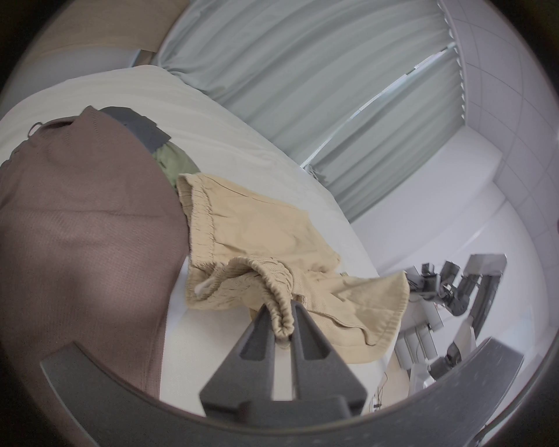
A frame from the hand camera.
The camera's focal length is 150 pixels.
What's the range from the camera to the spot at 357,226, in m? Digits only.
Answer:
2.137
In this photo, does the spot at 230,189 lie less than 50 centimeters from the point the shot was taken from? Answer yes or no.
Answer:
Yes.
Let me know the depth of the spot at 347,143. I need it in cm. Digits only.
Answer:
124.1
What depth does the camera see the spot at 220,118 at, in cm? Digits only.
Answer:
60.7
